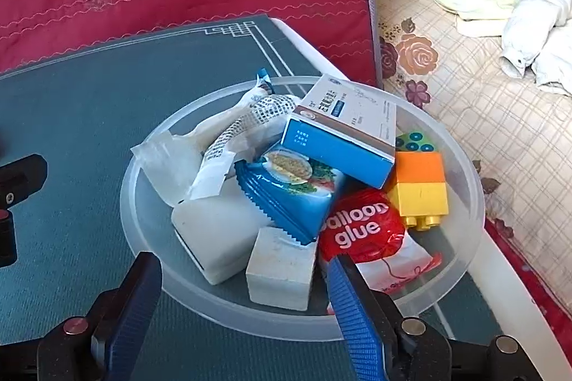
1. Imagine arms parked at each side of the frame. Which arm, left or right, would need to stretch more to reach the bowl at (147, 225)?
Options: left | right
right
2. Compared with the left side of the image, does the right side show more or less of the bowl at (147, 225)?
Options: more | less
less
